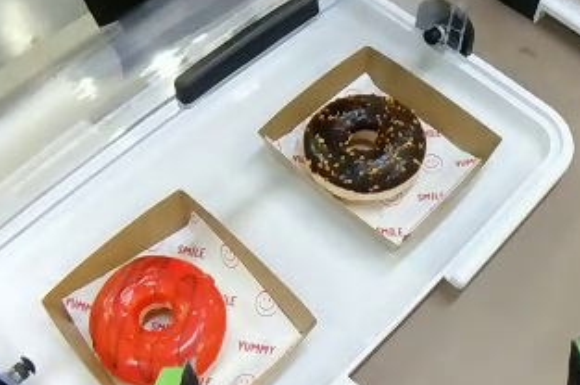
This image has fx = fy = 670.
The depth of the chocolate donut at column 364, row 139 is 19.9 inches.
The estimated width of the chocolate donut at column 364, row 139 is 3.5 inches.
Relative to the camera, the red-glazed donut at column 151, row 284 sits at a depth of 16.6 inches.
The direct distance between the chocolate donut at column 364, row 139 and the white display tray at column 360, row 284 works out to 4.3 inches.
